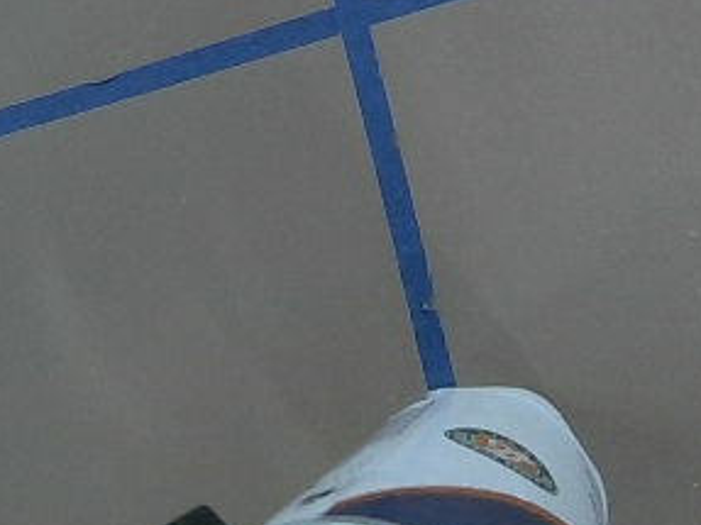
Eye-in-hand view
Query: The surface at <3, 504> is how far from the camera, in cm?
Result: That's 42.6 centimetres.
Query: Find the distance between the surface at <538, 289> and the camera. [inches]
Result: 14.9 inches, roughly.
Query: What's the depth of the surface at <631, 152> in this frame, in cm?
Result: Estimated at 37.0 centimetres.
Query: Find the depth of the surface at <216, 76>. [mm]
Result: 397 millimetres from the camera.
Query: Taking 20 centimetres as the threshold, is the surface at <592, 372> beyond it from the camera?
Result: yep
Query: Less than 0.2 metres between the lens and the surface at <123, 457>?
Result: nope
